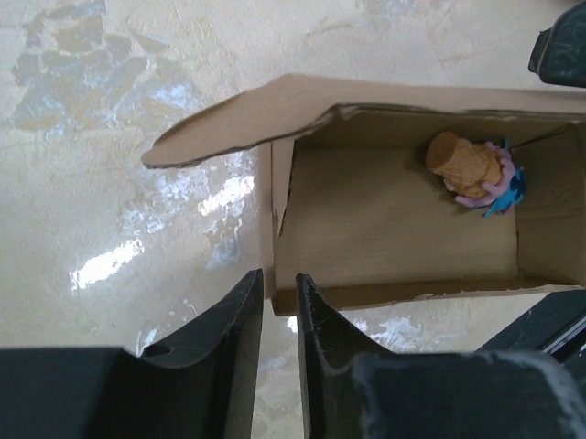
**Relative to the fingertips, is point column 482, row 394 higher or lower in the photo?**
lower

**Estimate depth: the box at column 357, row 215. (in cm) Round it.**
23

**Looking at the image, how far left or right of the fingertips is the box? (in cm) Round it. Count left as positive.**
-5

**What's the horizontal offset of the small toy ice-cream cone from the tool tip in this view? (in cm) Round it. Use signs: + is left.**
-11

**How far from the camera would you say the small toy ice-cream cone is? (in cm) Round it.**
21

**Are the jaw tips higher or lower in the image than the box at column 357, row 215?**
lower

